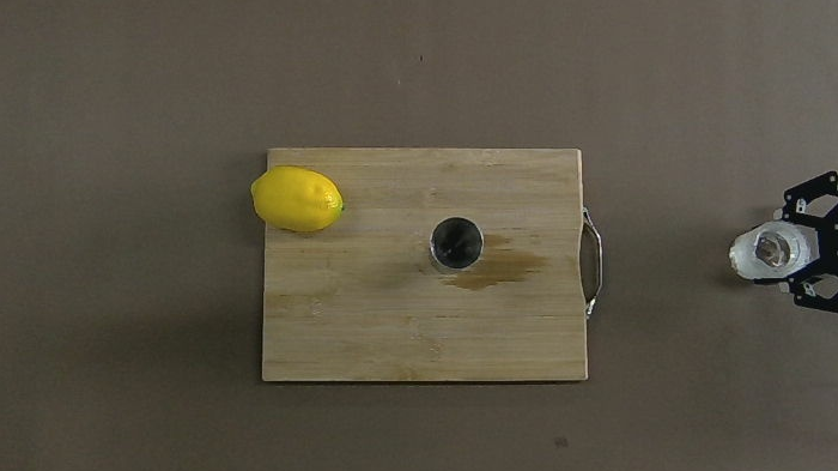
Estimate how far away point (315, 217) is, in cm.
81.4
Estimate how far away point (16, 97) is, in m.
0.890
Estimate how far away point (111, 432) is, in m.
0.848
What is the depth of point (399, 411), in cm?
85.1
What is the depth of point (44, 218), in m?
0.868
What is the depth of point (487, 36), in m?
0.908
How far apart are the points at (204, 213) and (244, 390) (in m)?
0.192
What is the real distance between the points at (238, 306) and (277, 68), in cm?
26.0
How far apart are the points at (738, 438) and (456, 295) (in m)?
0.328
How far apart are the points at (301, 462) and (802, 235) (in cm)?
55.8
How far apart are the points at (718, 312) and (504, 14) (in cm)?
39.7
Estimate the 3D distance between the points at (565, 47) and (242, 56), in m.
0.357
